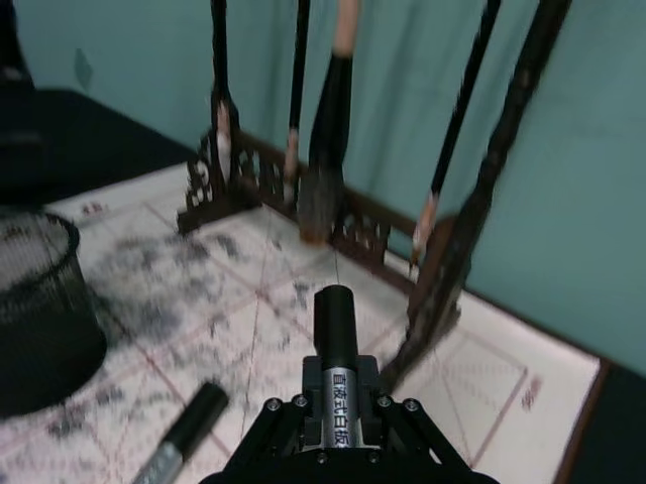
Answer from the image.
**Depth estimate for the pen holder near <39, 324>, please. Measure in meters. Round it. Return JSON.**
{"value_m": 0.21}

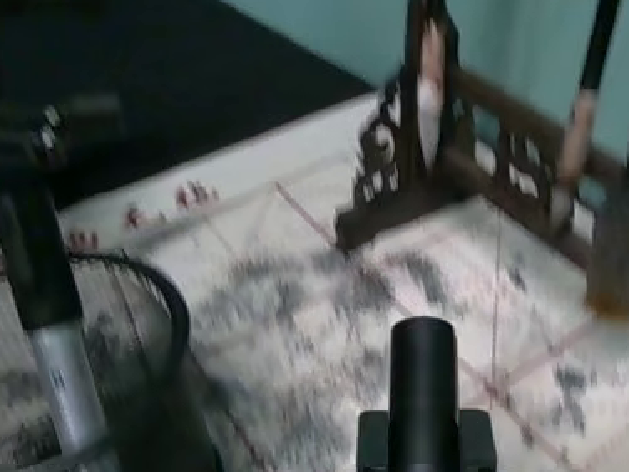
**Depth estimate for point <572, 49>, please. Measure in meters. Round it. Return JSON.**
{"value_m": 0.36}

